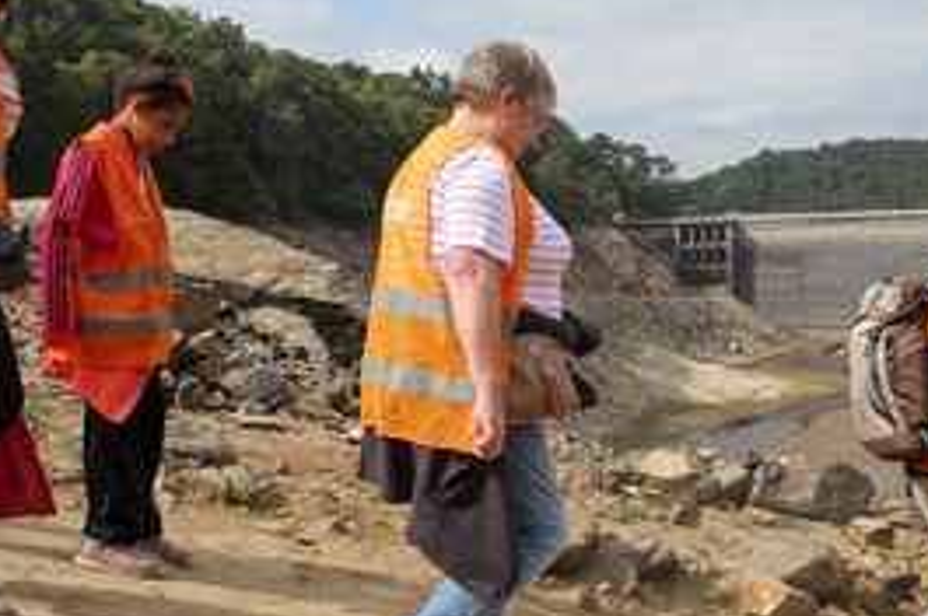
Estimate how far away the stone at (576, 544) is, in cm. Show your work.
Edge pixels: (591, 518), (561, 577)
True span ~ 32.8 cm
Apparent span = sqrt((591 - 561)**2 + (577 - 518)**2) = 66 px
Focal length ~ 1190 px
Distance = focal length * true span / apparent span = 1190 * 32.8 / 66 = 591.4 cm
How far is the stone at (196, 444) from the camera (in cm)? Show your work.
Edge pixels: (164, 440), (238, 454)
True span ~ 41.0 cm
Apparent span = sqrt((238 - 164)**2 + (454 - 440)**2) = 75 px
Distance = focal length * true span / apparent span = 1190 * 41.0 / 75 = 650.5 cm
